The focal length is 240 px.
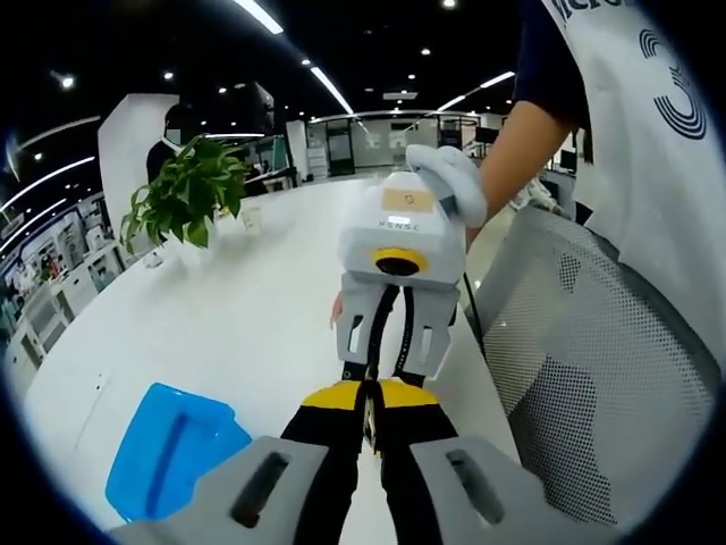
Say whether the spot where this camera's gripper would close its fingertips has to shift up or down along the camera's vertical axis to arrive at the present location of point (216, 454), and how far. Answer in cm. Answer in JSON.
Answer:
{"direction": "down", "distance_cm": 7.7}

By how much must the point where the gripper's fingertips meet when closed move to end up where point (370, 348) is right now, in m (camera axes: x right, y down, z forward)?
(0.000, -0.008, 0.045)

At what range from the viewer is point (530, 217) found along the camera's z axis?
0.225m

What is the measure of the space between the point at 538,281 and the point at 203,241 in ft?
2.112

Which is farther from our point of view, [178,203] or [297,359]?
[178,203]

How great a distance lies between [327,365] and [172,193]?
19.52 inches

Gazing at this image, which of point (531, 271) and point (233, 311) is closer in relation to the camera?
point (531, 271)

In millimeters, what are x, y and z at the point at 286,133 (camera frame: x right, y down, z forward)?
(-596, -1064, 1508)

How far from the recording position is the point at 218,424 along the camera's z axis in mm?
168

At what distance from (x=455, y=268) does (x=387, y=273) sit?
0.128ft

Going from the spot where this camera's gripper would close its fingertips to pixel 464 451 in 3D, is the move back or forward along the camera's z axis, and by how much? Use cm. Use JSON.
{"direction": "back", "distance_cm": 6.7}

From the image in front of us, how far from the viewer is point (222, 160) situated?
477 millimetres

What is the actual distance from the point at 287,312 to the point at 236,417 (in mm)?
181

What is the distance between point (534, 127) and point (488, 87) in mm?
5511

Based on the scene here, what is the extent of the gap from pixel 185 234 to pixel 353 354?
0.537m

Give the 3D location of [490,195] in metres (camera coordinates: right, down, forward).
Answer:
(0.128, -0.081, 0.213)

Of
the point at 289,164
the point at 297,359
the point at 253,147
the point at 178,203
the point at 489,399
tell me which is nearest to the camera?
the point at 489,399

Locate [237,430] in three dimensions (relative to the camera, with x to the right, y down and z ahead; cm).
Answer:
(-11.0, 13.4, 15.2)

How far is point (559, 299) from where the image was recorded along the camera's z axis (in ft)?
0.626

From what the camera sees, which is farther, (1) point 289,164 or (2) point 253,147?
(2) point 253,147

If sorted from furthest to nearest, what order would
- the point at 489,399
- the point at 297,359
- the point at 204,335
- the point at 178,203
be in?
the point at 178,203, the point at 204,335, the point at 297,359, the point at 489,399

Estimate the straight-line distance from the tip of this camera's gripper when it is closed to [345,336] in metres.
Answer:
0.055

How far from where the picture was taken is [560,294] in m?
0.190

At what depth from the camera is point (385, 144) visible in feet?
17.406

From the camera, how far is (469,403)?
0.188 metres

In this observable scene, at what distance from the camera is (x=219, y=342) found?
0.958ft

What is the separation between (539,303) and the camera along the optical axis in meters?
0.215
